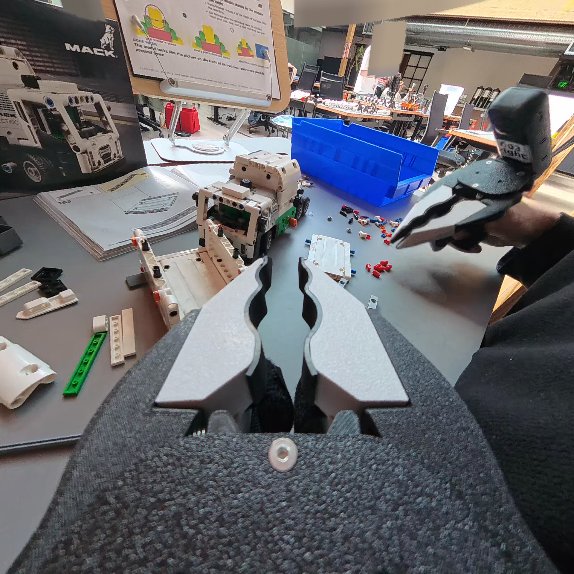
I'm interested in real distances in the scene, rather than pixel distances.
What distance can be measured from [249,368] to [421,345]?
223 millimetres

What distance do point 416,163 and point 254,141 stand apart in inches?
18.48

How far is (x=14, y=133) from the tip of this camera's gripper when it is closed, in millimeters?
387

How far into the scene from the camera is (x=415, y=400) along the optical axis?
0.064 m

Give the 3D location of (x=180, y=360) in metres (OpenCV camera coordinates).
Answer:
(-0.033, 0.023, 0.074)

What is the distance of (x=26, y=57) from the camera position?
0.869 feet

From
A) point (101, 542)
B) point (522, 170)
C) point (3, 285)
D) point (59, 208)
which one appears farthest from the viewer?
point (59, 208)

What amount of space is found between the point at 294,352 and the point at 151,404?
155mm

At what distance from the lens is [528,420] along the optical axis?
0.479 ft

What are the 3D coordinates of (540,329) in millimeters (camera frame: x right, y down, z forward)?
(196, 33, 187)

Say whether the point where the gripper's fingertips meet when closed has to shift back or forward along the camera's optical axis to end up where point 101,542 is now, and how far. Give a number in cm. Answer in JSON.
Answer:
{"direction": "back", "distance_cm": 11.4}

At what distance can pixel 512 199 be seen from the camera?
268 mm

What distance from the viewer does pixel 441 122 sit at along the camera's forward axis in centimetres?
274.1

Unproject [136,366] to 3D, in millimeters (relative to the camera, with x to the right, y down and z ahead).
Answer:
(-45, 24, 73)

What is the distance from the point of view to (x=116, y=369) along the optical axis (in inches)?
6.87

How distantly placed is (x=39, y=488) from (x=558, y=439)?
273 mm

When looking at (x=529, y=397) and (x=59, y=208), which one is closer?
(x=529, y=397)

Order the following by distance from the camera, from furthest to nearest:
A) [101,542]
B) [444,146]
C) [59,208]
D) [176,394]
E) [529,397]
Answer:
[444,146]
[59,208]
[529,397]
[176,394]
[101,542]

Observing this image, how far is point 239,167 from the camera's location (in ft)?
0.926

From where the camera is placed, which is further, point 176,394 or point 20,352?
point 20,352

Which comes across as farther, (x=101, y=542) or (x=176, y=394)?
(x=176, y=394)

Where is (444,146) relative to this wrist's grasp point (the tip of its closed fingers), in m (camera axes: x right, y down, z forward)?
(1.886, -1.661, 2.728)

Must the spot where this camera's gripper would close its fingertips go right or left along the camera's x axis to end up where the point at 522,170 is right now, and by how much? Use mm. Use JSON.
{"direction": "right", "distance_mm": 271}

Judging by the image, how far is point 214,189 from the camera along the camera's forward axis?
10.08 inches

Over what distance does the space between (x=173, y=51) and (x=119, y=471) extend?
1.923 ft

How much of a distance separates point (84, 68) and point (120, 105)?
0.162 feet

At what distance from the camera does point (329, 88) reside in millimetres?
3655
